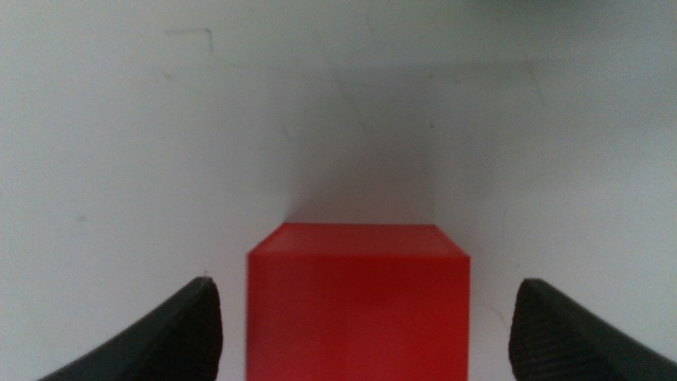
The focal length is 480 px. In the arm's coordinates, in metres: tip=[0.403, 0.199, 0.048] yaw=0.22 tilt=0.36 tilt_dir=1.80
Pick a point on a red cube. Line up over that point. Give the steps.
Red cube: pixel (358, 312)
Where the gripper would land: (361, 321)
Gap right in the image ≈ -0.001 m
Gap up in the image ≈ 0.004 m
Image right, in the arm's axes = (cos(yaw), sin(yaw)) = (cos(0.22), sin(0.22)) = (0.976, 0.218)
Image up, in the arm's axes = (-sin(yaw), cos(yaw)) = (-0.218, 0.976)
Move = gap right × image right + gap up × image up = -0.001 × (0.976, 0.218) + 0.004 × (-0.218, 0.976) = (-0.002, 0.004) m
Target = tip + move = (0.403, 0.199) + (-0.002, 0.004) = (0.401, 0.203) m
Length of the move = √((-0.002)² + 0.004²) = 0.004 m
Lined up before the move (within 0.02 m)? 0.004 < 0.02, so yes
